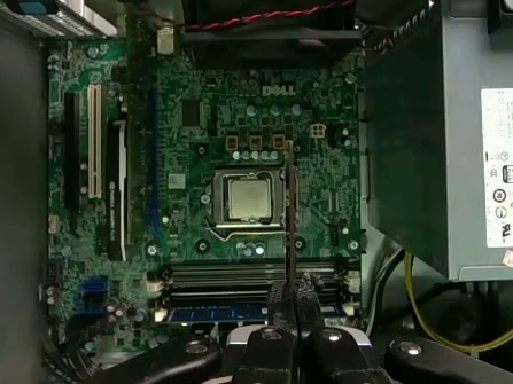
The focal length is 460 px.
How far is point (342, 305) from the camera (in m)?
0.344
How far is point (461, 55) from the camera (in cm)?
22.4
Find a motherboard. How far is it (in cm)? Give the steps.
Position in the image: (169, 194)
Opposite edges: (48, 191), (358, 191)
Size in pixels = 358 - 48 = 310 px
True size ≈ 24.3 cm
Distance = focal length · true size / size in pixels = 460 · 24.3 / 310 = 36.1 cm
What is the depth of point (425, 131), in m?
0.248
